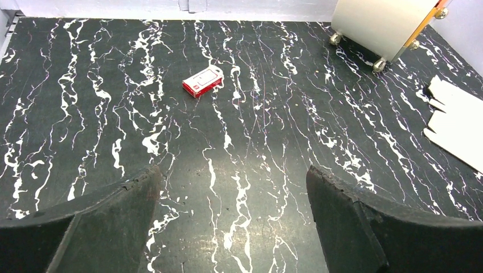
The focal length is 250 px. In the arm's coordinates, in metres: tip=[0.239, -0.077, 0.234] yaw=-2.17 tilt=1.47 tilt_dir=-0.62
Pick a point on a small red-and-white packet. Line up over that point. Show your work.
Small red-and-white packet: at (200, 82)
Going straight down, the gripper lands at: (209, 242)
Offset right in the picture ≈ -0.036 m
Offset up in the picture ≈ 0.281 m
Picture right, in the arm's axes = (cos(yaw), sin(yaw)) = (cos(-2.17), sin(-2.17)) = (-0.564, -0.826)
Picture up, in the arm's axes = (-sin(yaw), cos(yaw)) = (0.826, -0.564)
Move = offset right × picture right + offset up × picture up = -0.036 × (-0.564, -0.826) + 0.281 × (0.826, -0.564) = (0.252, -0.129) m
Goal = tip + move = (0.239, -0.077) + (0.252, -0.129) = (0.491, -0.206) m
Distance to move = √(0.252² + (-0.129)²) = 0.283 m
Lined up to begin with (within 0.02 m)? 0.283 ≥ 0.02, so no
